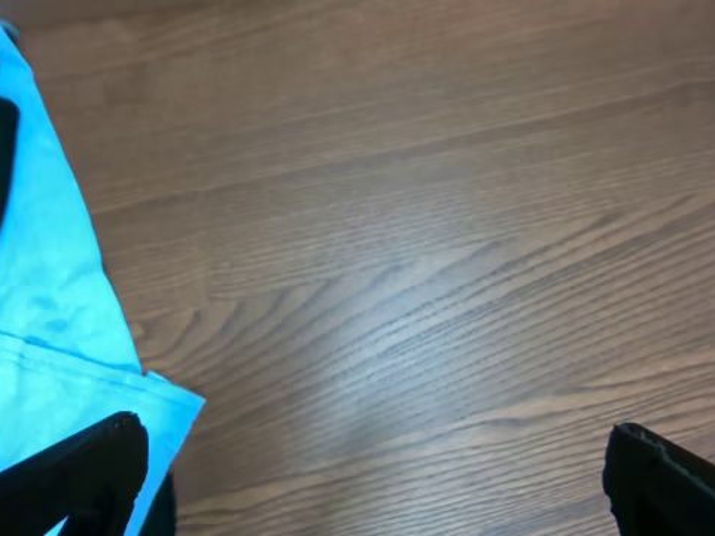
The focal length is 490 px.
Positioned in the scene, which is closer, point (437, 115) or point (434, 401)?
point (434, 401)

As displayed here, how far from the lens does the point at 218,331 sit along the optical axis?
34.3 cm

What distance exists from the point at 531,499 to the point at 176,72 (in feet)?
1.371

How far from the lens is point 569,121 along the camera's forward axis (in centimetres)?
40.3

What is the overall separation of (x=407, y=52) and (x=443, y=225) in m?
0.158

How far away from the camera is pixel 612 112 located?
0.408m

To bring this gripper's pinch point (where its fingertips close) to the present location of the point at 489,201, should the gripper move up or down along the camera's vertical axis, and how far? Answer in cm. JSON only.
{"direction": "up", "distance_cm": 8.7}

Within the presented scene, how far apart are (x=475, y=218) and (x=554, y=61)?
17.0 centimetres

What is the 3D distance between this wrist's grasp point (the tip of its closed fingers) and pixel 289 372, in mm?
251

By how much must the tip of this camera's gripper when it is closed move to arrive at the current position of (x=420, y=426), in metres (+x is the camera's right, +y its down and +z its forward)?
(0.041, 0.076, 0.238)

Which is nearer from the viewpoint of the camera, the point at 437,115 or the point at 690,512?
the point at 690,512

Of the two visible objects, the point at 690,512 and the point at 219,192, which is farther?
the point at 219,192

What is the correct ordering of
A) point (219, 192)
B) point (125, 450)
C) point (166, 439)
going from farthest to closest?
1. point (219, 192)
2. point (166, 439)
3. point (125, 450)

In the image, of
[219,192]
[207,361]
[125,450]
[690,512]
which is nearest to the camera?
[690,512]

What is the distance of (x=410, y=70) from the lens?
1.334 ft

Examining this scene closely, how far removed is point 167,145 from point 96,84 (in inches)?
3.10

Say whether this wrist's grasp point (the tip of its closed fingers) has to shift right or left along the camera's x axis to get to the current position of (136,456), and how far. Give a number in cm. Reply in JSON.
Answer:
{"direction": "left", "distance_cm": 4.6}

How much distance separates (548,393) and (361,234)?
0.591 feet

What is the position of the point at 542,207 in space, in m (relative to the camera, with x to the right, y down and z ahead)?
(0.149, -0.048, 0.381)

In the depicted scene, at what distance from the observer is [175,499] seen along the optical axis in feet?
1.027

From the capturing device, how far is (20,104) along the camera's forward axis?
0.375 m

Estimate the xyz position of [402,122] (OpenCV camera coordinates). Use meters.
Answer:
(0.038, -0.118, 0.393)

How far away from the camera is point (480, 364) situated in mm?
346

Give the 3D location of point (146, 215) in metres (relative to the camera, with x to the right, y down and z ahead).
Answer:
(-0.154, -0.039, 0.362)

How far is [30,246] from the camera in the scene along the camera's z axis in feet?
1.132

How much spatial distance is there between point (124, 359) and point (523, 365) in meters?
0.278

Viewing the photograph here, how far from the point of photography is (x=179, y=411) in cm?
31.9
